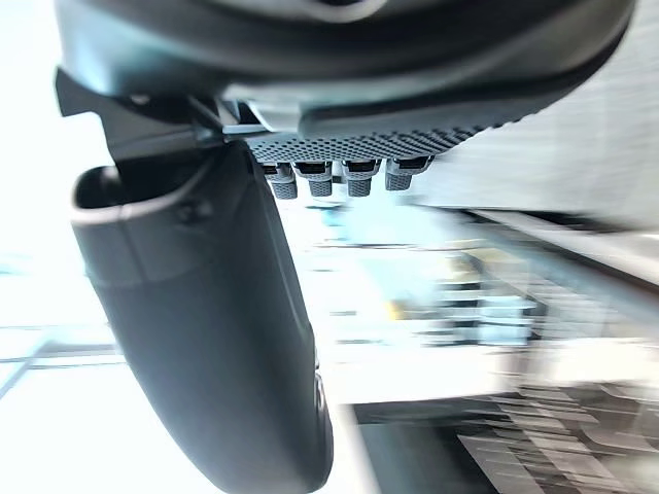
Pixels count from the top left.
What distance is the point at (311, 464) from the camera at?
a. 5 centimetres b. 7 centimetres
b
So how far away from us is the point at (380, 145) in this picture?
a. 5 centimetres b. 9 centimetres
b
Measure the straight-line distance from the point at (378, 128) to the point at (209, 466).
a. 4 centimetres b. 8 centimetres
b
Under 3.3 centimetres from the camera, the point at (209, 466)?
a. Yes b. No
b
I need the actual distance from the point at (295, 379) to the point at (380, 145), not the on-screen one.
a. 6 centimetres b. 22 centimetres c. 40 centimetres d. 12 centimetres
a
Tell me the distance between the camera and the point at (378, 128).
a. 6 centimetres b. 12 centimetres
a
